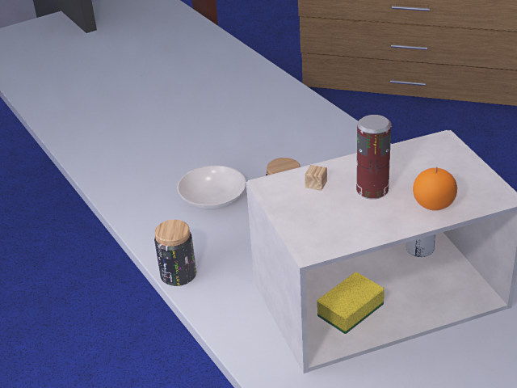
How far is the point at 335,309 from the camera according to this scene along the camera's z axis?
1.460 meters

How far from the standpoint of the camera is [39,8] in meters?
2.865

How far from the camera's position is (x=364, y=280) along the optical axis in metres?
1.515

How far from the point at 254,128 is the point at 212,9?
131.7cm

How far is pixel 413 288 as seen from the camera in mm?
1546

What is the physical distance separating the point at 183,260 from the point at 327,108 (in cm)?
69.5

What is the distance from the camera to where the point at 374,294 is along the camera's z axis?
148.4cm

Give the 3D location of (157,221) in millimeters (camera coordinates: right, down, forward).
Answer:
(-209, 56, 1767)

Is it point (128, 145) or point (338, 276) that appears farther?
point (128, 145)

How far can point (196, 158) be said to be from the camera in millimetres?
1949

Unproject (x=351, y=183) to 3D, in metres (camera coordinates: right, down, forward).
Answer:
(0.157, -0.018, 1.444)

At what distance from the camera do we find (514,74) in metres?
3.122

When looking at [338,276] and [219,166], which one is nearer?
[338,276]

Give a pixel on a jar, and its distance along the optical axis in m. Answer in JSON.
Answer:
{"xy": [174, 252], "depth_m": 1.546}

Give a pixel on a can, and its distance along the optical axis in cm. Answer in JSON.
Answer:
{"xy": [373, 156], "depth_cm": 134.9}

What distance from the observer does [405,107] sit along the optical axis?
324.8 centimetres

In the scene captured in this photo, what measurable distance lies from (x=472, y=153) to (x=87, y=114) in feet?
3.394

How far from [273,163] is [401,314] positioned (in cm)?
41.5

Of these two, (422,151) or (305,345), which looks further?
(422,151)
